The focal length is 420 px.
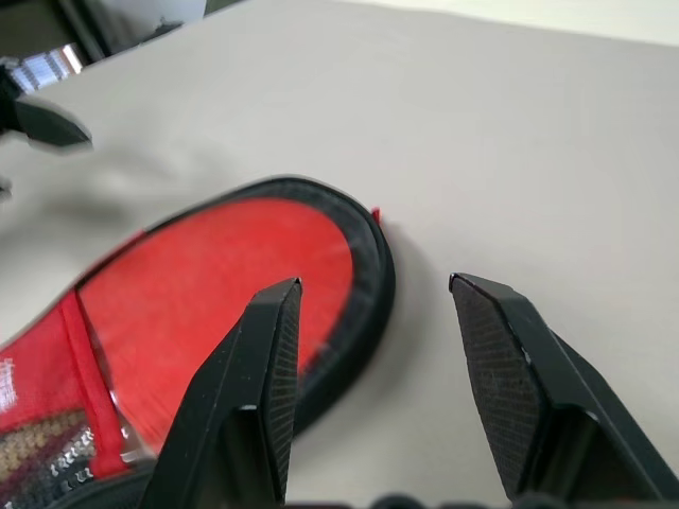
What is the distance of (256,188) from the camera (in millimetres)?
272

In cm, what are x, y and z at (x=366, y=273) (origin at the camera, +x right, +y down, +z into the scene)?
(1.6, 0.9, 20.1)

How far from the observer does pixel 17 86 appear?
28.1cm

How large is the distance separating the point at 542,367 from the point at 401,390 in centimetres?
11.5

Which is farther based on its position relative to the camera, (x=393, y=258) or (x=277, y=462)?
(x=393, y=258)

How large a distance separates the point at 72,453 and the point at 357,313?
13.8 cm

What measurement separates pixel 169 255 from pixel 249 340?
19.9 cm

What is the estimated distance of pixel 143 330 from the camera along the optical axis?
0.715 ft

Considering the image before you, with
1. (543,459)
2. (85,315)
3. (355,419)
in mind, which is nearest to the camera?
(543,459)

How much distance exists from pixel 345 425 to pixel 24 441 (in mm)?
146

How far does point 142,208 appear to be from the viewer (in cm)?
31.4

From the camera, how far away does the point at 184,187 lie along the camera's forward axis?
322 mm

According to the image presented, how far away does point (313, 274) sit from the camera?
20.9 cm

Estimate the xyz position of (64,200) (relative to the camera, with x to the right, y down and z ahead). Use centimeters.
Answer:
(-22.1, -4.4, 34.0)

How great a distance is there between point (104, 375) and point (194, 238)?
0.091 metres

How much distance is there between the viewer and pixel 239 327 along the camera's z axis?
0.075 meters

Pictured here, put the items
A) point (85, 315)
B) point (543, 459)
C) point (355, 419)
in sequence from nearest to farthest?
point (543, 459) → point (355, 419) → point (85, 315)

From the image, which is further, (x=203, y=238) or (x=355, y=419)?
(x=203, y=238)

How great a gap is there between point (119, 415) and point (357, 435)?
10.9 cm

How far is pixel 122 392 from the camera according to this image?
0.639 feet

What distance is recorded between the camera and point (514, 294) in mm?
82

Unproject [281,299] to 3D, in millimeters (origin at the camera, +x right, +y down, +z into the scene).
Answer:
(-10, 9, 82)

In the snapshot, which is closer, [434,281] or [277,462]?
[277,462]
